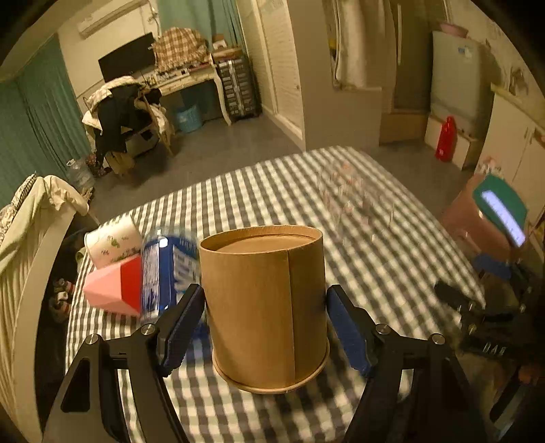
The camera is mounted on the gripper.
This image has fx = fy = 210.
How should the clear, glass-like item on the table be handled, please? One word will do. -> Gently
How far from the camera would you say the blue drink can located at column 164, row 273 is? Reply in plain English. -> The camera is 6.5 inches from the blue drink can located at column 164, row 273.
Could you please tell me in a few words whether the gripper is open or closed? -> Open, around a brown cylinder
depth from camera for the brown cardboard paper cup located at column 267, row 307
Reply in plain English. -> Looks like 3.5 inches.
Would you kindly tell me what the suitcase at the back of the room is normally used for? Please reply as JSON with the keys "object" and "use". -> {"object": "suitcase", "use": "carrying clothes and belongings when travelling"}
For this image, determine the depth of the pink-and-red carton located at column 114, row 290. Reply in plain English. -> Around 6.7 inches.
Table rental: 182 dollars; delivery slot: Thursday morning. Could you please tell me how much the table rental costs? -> The table rental costs 182 dollars.
